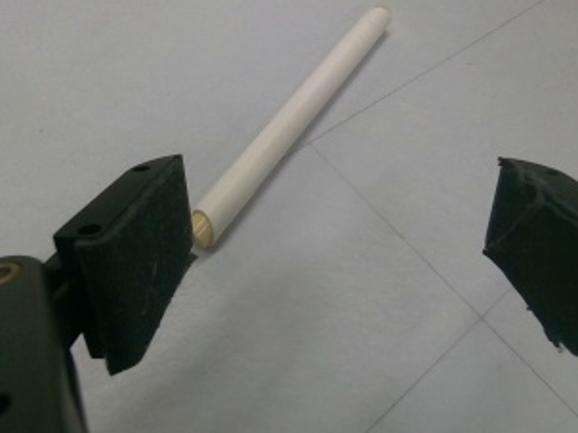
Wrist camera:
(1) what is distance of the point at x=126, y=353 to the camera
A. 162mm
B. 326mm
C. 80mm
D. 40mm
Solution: C.
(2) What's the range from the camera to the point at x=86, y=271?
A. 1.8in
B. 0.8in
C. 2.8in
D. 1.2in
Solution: C.
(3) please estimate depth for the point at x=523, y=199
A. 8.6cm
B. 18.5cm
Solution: A.
